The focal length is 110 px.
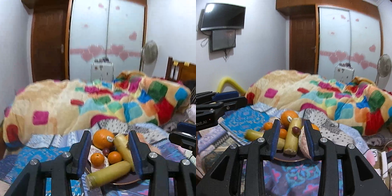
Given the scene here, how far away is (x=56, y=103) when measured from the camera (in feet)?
2.050

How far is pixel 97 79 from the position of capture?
5.790ft

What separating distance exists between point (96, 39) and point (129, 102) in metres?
1.607

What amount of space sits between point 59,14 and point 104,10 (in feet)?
3.496

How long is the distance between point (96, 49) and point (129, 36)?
27.82 inches

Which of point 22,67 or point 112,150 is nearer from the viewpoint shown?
point 112,150

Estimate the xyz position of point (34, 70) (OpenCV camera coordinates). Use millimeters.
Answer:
(-1507, -657, 2326)

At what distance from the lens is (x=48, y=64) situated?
2343 mm

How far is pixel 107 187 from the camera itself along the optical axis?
19.7cm

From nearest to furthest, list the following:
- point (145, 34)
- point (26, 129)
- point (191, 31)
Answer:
point (26, 129), point (191, 31), point (145, 34)

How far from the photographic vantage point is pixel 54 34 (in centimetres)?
209.7

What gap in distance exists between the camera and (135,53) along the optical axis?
2.055 m

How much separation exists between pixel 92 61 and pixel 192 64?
163.3 cm

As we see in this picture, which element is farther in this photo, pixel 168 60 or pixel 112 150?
pixel 168 60

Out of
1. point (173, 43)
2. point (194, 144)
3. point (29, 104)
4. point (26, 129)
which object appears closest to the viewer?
point (194, 144)

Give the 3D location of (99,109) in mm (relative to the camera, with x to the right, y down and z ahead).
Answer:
(7, 57, 583)

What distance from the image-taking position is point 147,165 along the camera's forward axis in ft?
0.209

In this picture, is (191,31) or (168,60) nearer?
(191,31)

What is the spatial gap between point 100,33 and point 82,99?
63.09 inches

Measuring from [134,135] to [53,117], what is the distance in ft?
1.623

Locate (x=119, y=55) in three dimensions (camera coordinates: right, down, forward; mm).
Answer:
(395, -827, 2020)

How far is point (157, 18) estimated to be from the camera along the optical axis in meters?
1.478

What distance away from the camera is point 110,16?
1689mm
